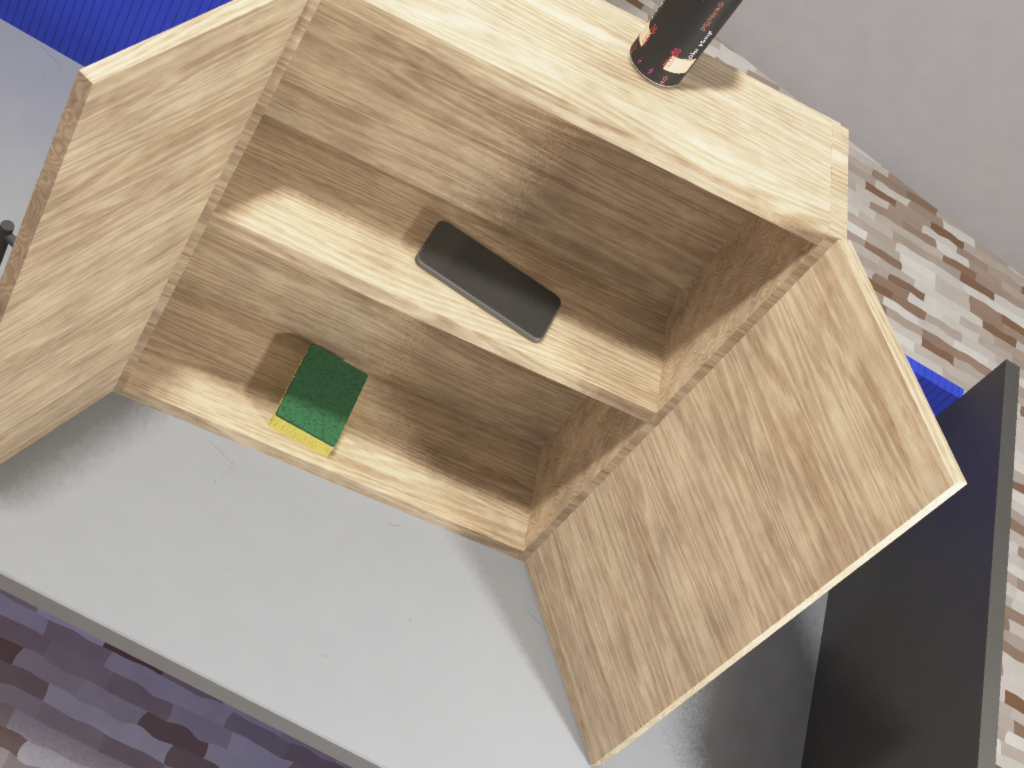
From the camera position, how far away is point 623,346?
5.388 ft

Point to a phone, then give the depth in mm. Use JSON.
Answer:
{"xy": [488, 281], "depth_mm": 1594}

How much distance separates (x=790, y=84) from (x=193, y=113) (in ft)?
10.343

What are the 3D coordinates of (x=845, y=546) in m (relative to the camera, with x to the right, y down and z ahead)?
(0.287, 0.140, 1.396)

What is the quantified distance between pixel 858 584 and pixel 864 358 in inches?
25.81

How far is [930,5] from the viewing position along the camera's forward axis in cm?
394.3

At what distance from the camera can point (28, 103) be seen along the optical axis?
1878 mm

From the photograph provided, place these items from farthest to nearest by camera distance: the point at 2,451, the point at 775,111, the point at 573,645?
the point at 573,645 > the point at 2,451 > the point at 775,111

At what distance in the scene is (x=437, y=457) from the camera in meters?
1.840

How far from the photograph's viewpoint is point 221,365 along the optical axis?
1773 millimetres

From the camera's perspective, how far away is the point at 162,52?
1.157m

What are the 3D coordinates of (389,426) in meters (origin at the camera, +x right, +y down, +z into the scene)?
(-0.139, 0.048, 1.833)

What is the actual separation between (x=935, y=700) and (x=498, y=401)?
0.581 metres

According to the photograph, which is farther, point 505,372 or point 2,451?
point 505,372

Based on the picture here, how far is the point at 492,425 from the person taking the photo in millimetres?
1901

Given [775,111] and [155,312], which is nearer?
[775,111]

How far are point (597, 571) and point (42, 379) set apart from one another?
601mm

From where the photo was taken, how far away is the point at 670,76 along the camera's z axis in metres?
1.392
